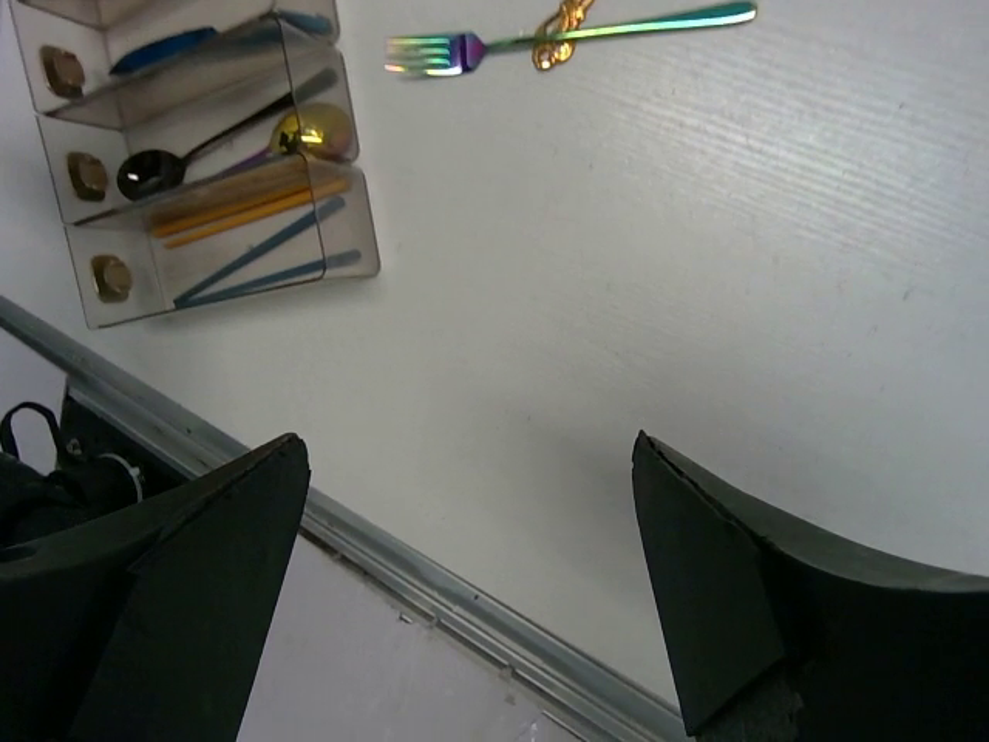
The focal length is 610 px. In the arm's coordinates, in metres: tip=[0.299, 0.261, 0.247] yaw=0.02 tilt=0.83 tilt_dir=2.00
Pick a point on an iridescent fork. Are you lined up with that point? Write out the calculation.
Iridescent fork: at (441, 54)
Spot straight below the gripper: (642, 356)
Offset right in the picture ≈ -0.129 m
Offset up in the picture ≈ 0.185 m
Picture right, in the arm's axes = (cos(yaw), sin(yaw)) = (cos(0.02), sin(0.02)) = (1.000, 0.020)
Picture up, in the arm's axes = (-sin(yaw), cos(yaw)) = (-0.020, 1.000)
Move = offset right * picture right + offset up * picture up = -0.129 * (1.000, 0.020) + 0.185 * (-0.020, 1.000) = (-0.133, 0.182) m
New position = tip + move = (0.299, 0.261) + (-0.133, 0.182) = (0.166, 0.443) m
Distance to move = sqrt((-0.133)^2 + 0.182^2) = 0.225 m
Lined up (within 0.02 m)? 0.225 >= 0.02, so no
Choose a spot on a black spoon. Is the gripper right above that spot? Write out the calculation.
Black spoon: at (152, 170)
Spot straight below the gripper: (642, 356)
Offset right in the picture ≈ -0.375 m
Offset up in the picture ≈ 0.130 m
Picture right, in the arm's axes = (cos(yaw), sin(yaw)) = (cos(0.02), sin(0.02)) = (1.000, 0.020)
Picture up, in the arm's axes = (-sin(yaw), cos(yaw)) = (-0.020, 1.000)
Move = offset right * picture right + offset up * picture up = -0.375 * (1.000, 0.020) + 0.130 * (-0.020, 1.000) = (-0.378, 0.122) m
New position = tip + move = (0.299, 0.261) + (-0.378, 0.122) = (-0.079, 0.383) m
Distance to move = sqrt((-0.378)^2 + 0.122^2) = 0.397 m
Lined up (within 0.02 m)? 0.397 >= 0.02, so no
